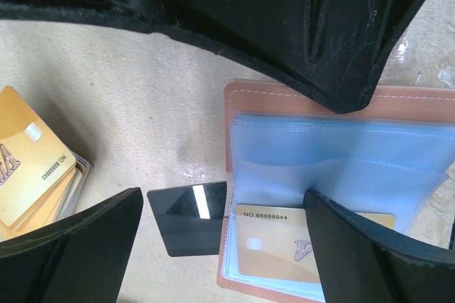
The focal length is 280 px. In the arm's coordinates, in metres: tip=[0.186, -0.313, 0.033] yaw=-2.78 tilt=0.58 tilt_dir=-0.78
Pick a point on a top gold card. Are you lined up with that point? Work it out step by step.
Top gold card: at (16, 157)
Going straight down, the gripper lands at: (227, 187)
Gap right in the picture ≈ -0.126 m
Gap up in the picture ≈ 0.012 m
Picture right, in the arm's axes = (cos(yaw), sin(yaw)) = (cos(-2.78), sin(-2.78)) = (-0.935, -0.354)
Picture up, in the arm's axes = (-sin(yaw), cos(yaw)) = (0.354, -0.935)
Move = gap right × picture right + gap up × picture up = -0.126 × (-0.935, -0.354) + 0.012 × (0.354, -0.935) = (0.122, 0.033) m
Target = tip + move = (0.186, -0.313) + (0.122, 0.033) = (0.308, -0.280) m
Length of the move = √(0.122² + 0.033²) = 0.126 m
Lined up (within 0.02 m)? 0.126 ≥ 0.02, so no
